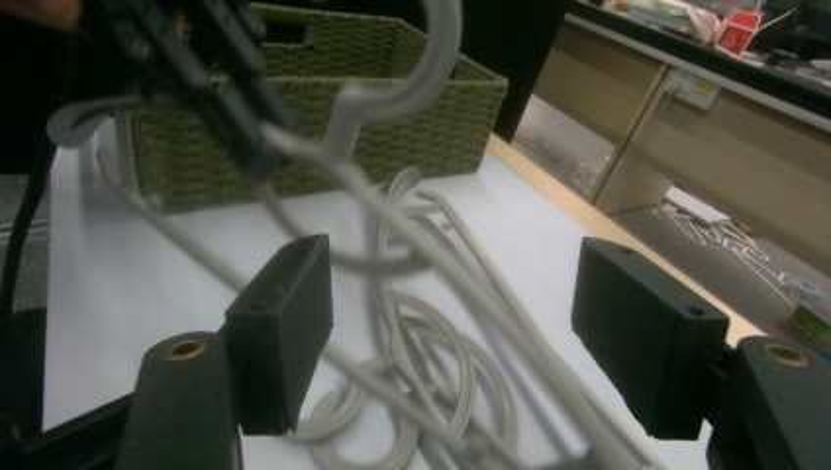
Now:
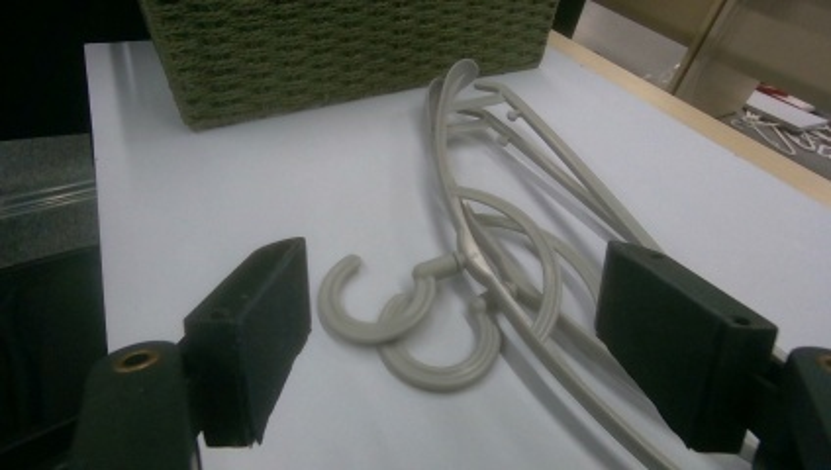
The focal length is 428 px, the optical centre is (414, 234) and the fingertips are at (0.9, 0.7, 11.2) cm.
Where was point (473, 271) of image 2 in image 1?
[400, 372]
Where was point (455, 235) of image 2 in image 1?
[387, 337]
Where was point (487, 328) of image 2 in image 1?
[406, 430]
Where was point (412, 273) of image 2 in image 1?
[346, 372]
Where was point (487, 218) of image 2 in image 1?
[416, 320]
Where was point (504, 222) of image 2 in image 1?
[430, 324]
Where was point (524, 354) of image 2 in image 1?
[438, 452]
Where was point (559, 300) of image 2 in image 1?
[472, 400]
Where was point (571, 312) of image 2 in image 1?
[481, 413]
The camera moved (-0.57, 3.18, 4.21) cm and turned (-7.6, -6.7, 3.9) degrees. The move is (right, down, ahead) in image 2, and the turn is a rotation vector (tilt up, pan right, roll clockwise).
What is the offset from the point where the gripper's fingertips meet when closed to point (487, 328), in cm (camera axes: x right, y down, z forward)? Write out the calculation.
Same point in image 1: (406, 430)
Lens distortion: small
Without the rotation = (406, 430) rotated by (7.6, 6.7, -3.9) degrees = (466, 364)
Shift in y = 364 - 328 = 36 px
Pixels from centre = 364 - 234 = 130 px
Depth = (focal length * move down - pixels from centre * move ahead) / shift = (428 * 3.18 - 130 * 4.21) / 36 = (1361.04 - 547.3) / 36 = 813.74 / 36 = 22.6 cm
Right of the camera = (x - centre x) * depth / focal length = (487 - 414) * 22.6 / 428 = 3.9 cm
Down from the camera = (y - centre y) * depth / focal length = (328 - 234) * 22.6 / 428 = 5.0 cm
Offset = (right, down, depth) - fingertips = (3.9, 5.0, 22.6) - (0.9, 0.7, 11.2) = (3.0, 4.3, 11.4) cm
Between the fingers? no
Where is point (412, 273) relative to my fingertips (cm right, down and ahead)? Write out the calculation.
Same point in image 1: (346, 372)
Lens distortion: small
Without the rotation = (346, 372) rotated by (7.6, 6.7, -3.9) degrees = (405, 313)
Shift in y = 313 - 273 = 40 px
Pixels from centre = 313 - 234 = 79 px
Depth = (focal length * move down - pixels from centre * move ahead) / shift = (428 * 3.18 - 79 * 4.21) / 40 = (1361.04 - 332.59) / 40 = 1028.45 / 40 = 25.7 cm
Right of the camera = (x - centre x) * depth / focal length = (412 - 414) * 25.7 / 428 = -0.1 cm
Down from the camera = (y - centre y) * depth / focal length = (273 - 234) * 25.7 / 428 = 2.3 cm
Offset = (right, down, depth) - fingertips = (-0.1, 2.3, 25.7) - (0.9, 0.7, 11.2) = (-1.0, 1.6, 14.5) cm
Between the fingers? no
